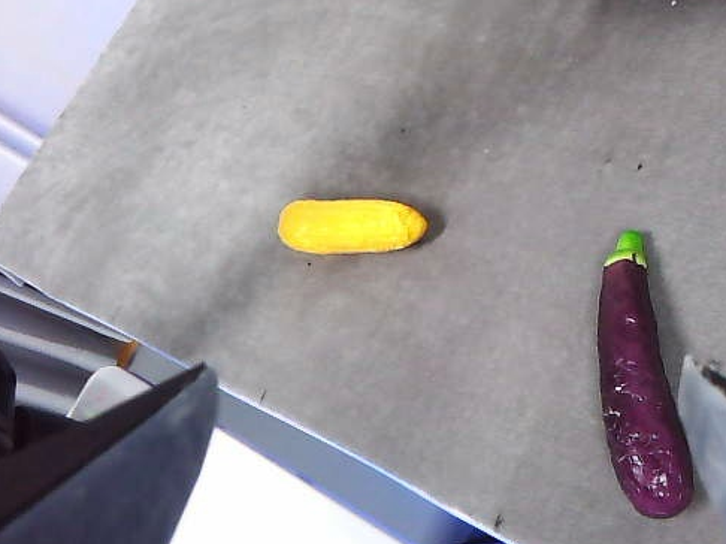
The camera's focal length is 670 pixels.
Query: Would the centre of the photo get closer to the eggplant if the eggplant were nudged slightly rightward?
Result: no
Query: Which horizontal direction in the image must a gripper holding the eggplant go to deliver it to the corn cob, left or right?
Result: left
